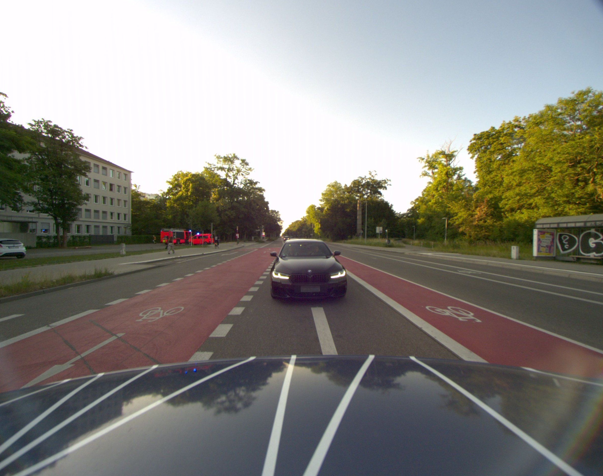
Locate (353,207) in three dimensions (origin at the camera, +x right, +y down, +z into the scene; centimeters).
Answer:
(1494, -885, 6775)

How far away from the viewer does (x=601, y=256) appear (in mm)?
14393

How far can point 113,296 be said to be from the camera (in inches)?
263

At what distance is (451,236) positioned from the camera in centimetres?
3734

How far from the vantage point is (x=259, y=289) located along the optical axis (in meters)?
7.31

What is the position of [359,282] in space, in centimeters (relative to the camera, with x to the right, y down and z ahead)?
(207, 160, 836)

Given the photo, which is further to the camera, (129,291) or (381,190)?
(381,190)

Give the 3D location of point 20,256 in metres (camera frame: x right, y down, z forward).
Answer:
(-20.22, 1.34, 15.85)

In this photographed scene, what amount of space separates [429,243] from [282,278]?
138ft

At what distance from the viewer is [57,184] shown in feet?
97.1

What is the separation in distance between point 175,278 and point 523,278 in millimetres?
14897

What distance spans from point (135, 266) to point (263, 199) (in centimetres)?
4584

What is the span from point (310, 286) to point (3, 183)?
20.8 meters

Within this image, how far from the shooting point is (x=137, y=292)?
7.26 metres

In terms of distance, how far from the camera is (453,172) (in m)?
46.8

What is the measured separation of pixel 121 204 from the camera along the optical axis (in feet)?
174

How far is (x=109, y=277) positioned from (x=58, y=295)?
2265 millimetres

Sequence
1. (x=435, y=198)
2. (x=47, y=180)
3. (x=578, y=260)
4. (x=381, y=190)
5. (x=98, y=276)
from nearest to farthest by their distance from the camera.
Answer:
(x=98, y=276), (x=578, y=260), (x=47, y=180), (x=435, y=198), (x=381, y=190)

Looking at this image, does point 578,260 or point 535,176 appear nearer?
point 578,260

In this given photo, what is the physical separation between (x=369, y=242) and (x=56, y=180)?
154 feet

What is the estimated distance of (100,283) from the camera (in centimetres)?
865

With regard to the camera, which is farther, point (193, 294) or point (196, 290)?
point (196, 290)

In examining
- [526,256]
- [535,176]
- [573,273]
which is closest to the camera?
[573,273]
